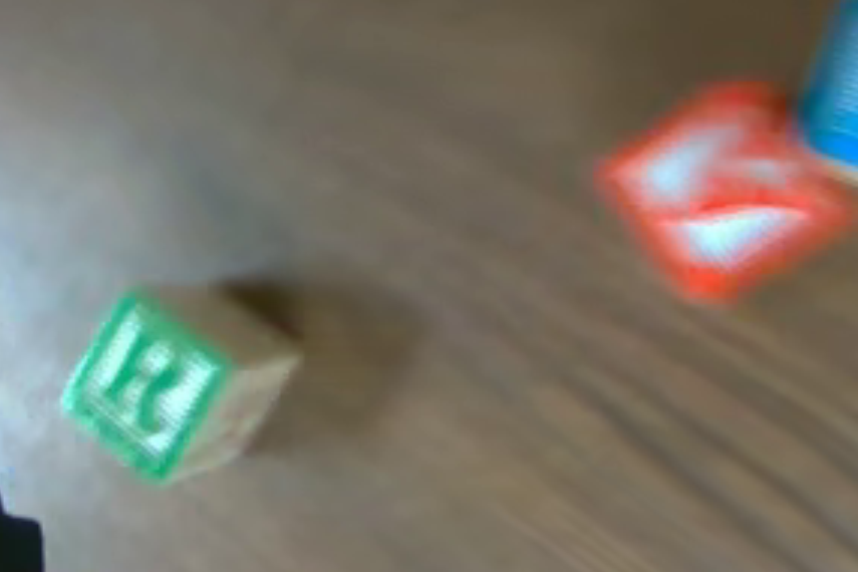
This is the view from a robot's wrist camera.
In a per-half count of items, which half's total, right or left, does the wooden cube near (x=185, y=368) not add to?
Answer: Right.
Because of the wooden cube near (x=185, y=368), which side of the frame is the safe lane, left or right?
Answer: Right.
